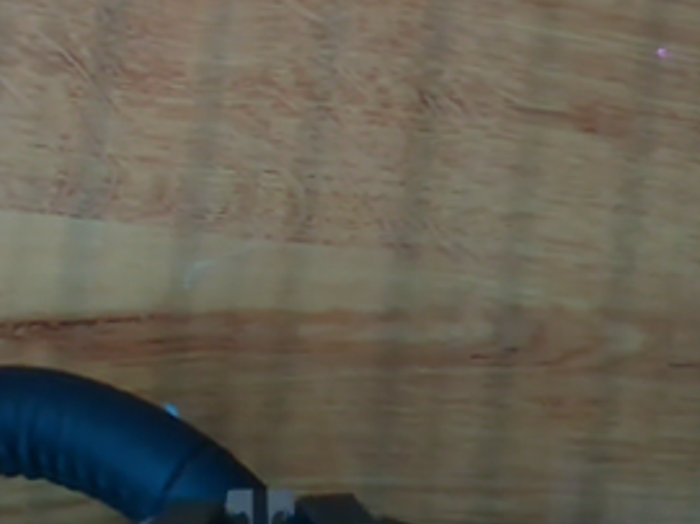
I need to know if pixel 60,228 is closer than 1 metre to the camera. Yep
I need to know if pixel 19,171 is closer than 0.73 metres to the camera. Yep
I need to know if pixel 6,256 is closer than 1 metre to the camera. Yep
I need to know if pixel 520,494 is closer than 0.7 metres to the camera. Yep
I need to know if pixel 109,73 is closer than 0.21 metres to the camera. Nope
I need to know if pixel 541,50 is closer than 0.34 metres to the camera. Nope
